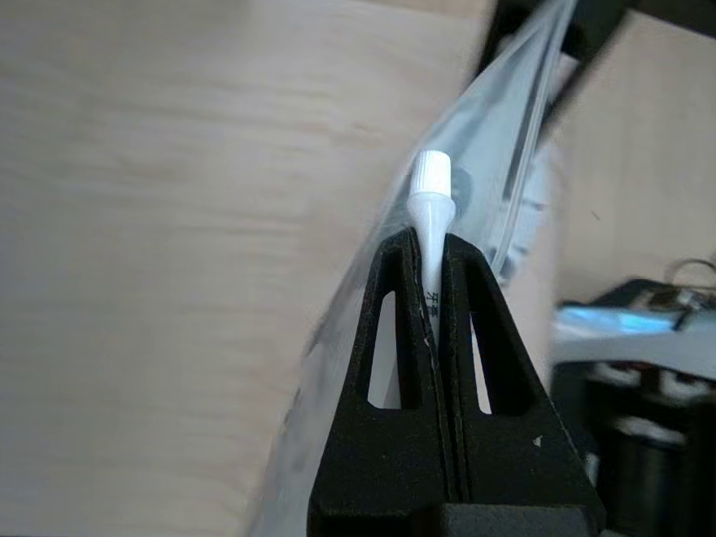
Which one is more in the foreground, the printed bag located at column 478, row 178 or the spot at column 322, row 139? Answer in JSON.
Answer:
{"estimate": "printed bag located at column 478, row 178"}
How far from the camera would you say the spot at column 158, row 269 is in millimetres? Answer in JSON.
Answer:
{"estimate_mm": 253}
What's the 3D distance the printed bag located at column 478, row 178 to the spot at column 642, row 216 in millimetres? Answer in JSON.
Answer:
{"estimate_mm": 1074}
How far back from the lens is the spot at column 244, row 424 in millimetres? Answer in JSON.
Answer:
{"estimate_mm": 232}
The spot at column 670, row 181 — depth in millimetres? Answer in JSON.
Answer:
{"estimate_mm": 1083}
